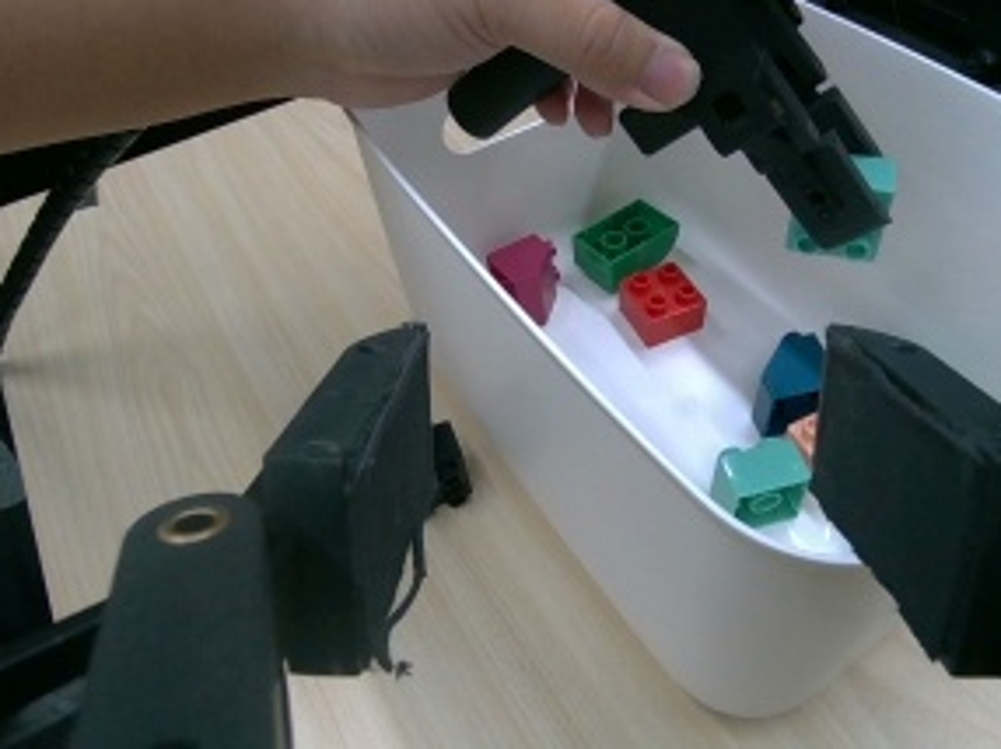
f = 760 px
[request] To pick up the red brick at (663, 299), how wide is it across? A rough figure will do.
[reply] 4 cm
[request] Tell me how long the green brick at (624, 239) is, end to end. A rough figure will do.
[reply] 5 cm
[request] Which of the green brick at (624, 239) and the small teal brick at (761, 477) is at the greater distance from the camera?
[reply] the green brick
[request] If you stretched a string from the red brick at (663, 299) straight to the small teal brick at (761, 477), how long would it be? A rough figure will do.
[reply] 11 cm
[request] Work out how far the blue brick at (789, 379) is from the camera's viewpoint. A rough figure will do.
[reply] 32 cm
[request] please estimate depth for the red brick at (663, 299)
A rough figure will do.
[reply] 36 cm
